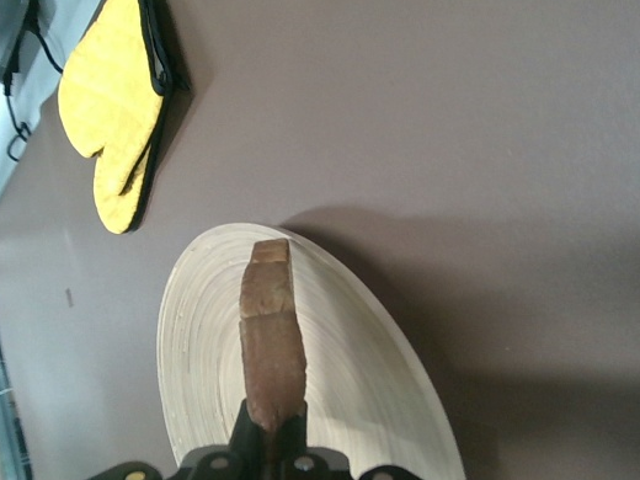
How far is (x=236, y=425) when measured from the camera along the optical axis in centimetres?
14.0

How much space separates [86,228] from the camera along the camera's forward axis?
2.128 ft

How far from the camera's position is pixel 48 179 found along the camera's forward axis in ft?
2.46

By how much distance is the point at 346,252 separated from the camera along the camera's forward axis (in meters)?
0.30

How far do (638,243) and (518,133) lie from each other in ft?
0.22

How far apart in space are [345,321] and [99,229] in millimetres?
459

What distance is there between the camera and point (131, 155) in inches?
17.65

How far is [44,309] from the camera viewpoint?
877 millimetres

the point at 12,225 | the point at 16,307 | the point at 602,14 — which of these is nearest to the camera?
the point at 602,14

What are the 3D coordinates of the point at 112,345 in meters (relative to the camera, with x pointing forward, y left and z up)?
(0.632, 0.281, -0.143)

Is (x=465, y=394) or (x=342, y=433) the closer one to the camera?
(x=465, y=394)

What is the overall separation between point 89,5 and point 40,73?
0.23 metres

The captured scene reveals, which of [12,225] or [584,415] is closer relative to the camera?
[584,415]

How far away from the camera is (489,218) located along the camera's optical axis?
0.764ft

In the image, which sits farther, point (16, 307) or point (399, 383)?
point (16, 307)

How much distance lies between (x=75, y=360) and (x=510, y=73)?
0.79 m

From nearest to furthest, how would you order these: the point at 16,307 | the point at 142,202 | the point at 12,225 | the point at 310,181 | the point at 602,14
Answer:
the point at 602,14
the point at 310,181
the point at 142,202
the point at 12,225
the point at 16,307

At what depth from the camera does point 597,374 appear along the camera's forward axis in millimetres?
204

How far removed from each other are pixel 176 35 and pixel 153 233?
198 mm

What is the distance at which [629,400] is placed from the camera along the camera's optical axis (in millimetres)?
197

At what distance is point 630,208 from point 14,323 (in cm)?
127.2

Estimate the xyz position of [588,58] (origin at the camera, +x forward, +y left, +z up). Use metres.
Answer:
(0.195, -0.108, 0.073)

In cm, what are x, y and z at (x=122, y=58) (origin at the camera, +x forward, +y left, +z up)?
(44.9, 18.7, 17.1)
